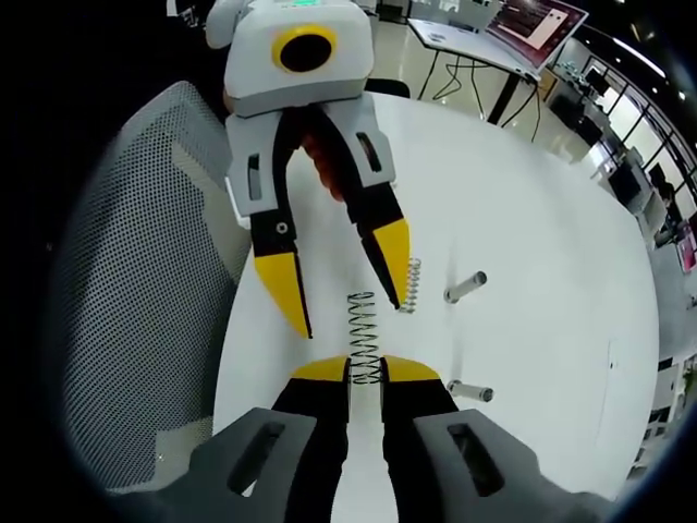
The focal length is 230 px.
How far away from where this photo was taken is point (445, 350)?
19.5 centimetres

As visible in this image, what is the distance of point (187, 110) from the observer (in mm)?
134

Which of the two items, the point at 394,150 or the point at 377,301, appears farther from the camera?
the point at 394,150

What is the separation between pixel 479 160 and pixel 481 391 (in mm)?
332

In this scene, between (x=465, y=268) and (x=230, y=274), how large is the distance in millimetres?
265

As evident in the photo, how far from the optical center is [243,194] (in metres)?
0.104

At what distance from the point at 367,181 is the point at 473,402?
220mm

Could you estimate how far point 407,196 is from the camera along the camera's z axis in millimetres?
267

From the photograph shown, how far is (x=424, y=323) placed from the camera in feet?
0.676

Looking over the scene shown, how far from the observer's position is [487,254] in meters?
0.243

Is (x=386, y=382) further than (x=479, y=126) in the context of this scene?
No

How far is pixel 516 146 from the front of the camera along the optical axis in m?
0.357

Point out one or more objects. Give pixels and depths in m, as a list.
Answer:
- white worktop [523, 218]: 0.273 m

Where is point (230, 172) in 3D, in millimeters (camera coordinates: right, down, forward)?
(-66, -43, 101)

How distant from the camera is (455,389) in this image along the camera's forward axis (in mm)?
169

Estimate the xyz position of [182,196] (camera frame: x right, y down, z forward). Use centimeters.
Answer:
(-16.6, -5.6, 16.6)

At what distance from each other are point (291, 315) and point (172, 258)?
0.479ft

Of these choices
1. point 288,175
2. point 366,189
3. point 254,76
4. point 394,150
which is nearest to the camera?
point 254,76
